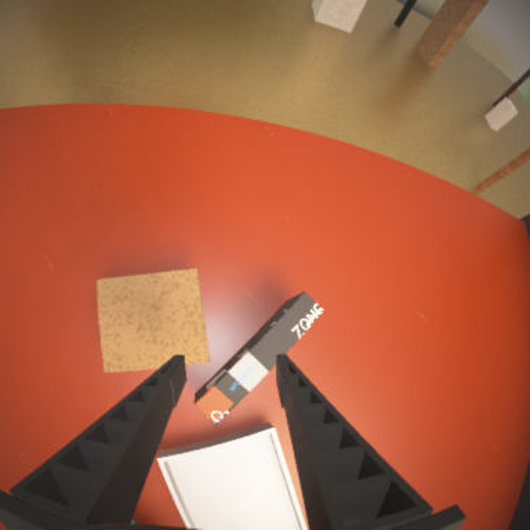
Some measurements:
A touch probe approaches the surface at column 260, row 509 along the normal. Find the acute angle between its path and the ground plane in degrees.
approximately 90 deg
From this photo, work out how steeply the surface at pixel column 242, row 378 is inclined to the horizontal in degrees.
approximately 0 deg
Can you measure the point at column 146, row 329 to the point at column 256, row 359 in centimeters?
approximately 8.0 cm
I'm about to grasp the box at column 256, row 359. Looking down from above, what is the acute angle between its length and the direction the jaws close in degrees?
approximately 45 deg
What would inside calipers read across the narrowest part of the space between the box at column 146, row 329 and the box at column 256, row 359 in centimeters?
approximately 1.2 cm
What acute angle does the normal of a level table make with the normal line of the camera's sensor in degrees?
approximately 21 deg
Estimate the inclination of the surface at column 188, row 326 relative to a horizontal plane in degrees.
approximately 0 deg
